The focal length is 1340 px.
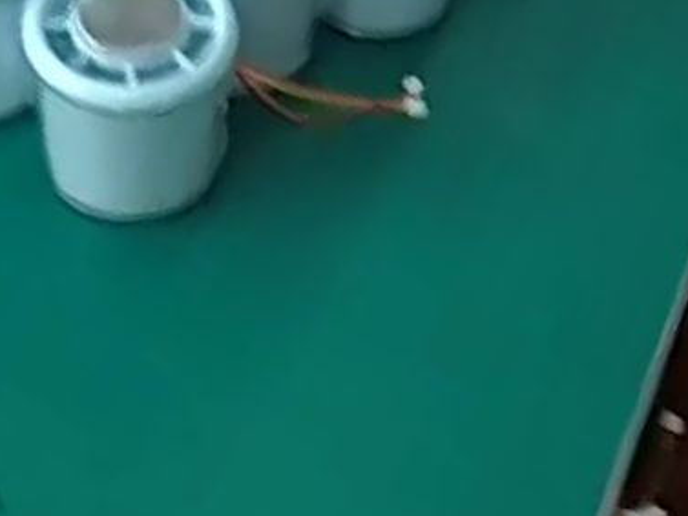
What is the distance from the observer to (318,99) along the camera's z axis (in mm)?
400

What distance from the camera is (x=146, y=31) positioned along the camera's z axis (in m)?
0.36

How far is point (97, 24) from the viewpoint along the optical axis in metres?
0.36

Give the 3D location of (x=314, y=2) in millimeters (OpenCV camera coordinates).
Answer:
(-10, -83, 439)

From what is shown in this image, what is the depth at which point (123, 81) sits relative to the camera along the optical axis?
0.35 m

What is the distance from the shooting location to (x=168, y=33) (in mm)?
360

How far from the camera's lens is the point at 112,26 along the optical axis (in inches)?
14.03

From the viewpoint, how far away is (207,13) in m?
0.37

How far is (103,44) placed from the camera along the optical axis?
0.35 m

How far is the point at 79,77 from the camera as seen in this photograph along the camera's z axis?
13.79 inches
